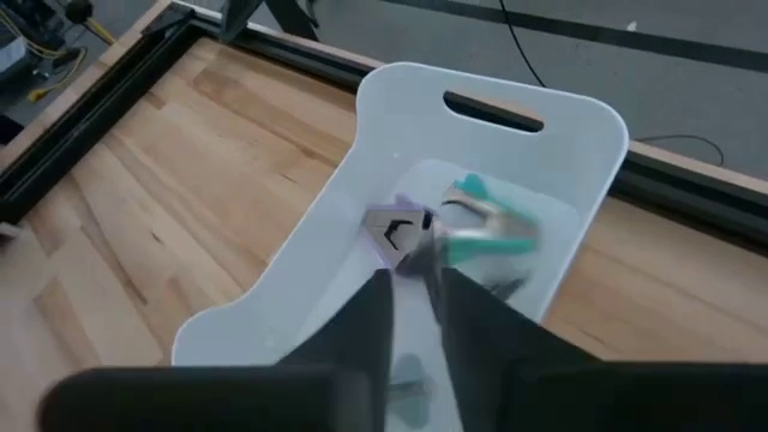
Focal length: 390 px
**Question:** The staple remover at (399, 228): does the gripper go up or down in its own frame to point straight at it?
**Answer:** It's down in the gripper's frame.

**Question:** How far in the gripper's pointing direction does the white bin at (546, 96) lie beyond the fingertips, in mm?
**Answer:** Around 94 mm to go.

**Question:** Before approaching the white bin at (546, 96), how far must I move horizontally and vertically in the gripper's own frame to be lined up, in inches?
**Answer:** Move the gripper 2.6 in right and 1.8 in up.

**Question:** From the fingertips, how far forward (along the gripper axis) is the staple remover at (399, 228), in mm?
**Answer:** 128 mm.

